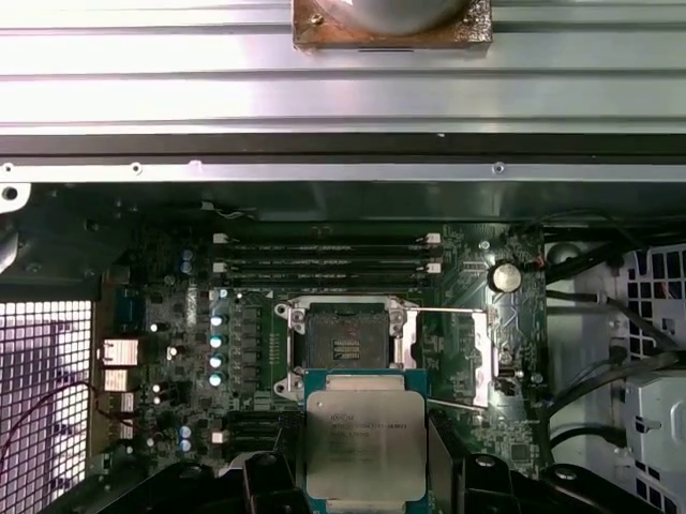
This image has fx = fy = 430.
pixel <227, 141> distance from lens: 16.1 cm.
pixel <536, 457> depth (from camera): 29.6 cm.
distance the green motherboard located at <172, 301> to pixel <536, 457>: 28.2 cm.
